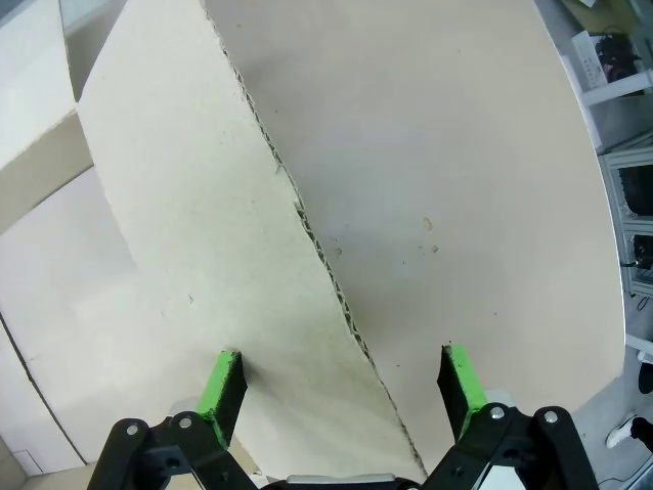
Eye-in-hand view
nearer the camera? point (49, 82) or point (335, 124)
The nearer one is point (49, 82).
nearer the camera? point (290, 82) or point (473, 447)
The nearer one is point (473, 447).
nearer the camera? point (335, 29) or point (142, 475)
The nearer one is point (142, 475).
What's the as-the-crow-flies distance from point (473, 447) to point (290, 82)? No need to be exact.
Around 28 cm.
Need depth of point (425, 402) from the camera. No need to be exact.
Looks like 31 cm.
Point (425, 402) and point (335, 124): distance? No need to be exact.
Roughly 26 cm.
What's the as-the-crow-flies distance from point (49, 82) to point (142, 475)? No need to be exact.
I'd say 23 cm.
